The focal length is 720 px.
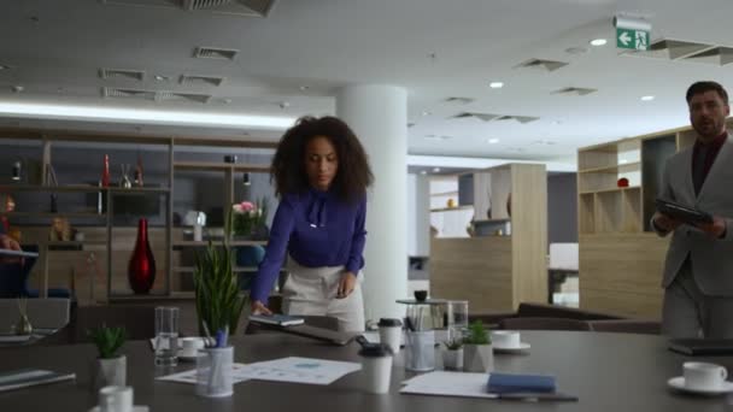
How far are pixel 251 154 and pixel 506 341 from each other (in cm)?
1127

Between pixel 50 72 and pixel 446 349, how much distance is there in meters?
7.23

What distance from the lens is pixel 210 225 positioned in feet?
39.0

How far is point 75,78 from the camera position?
26.0 feet

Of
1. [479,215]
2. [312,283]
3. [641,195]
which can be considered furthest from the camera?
[479,215]

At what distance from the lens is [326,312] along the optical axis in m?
2.57

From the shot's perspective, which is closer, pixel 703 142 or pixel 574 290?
pixel 703 142

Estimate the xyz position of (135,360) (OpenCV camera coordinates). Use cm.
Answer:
(-56, 37, 174)

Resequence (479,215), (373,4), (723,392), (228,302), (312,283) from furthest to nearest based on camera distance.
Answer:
1. (479,215)
2. (373,4)
3. (312,283)
4. (228,302)
5. (723,392)

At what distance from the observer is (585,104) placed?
9.31m

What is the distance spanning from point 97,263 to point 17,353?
7.52m

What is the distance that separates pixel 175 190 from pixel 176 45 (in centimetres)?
598

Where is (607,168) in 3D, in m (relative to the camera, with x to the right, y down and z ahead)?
(2.69, -0.42, 8.03)

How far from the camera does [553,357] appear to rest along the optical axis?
1787 mm

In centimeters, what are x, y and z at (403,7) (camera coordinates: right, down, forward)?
(29, -154, 558)

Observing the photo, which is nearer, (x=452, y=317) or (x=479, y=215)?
(x=452, y=317)

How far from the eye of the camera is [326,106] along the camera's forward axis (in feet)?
31.4

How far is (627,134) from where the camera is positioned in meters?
12.0

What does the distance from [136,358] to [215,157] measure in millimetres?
11342

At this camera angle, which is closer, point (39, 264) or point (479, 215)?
point (39, 264)

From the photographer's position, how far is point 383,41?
6.50 meters

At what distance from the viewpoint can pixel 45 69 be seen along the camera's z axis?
24.7 ft

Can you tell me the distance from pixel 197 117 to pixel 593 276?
5.83 meters
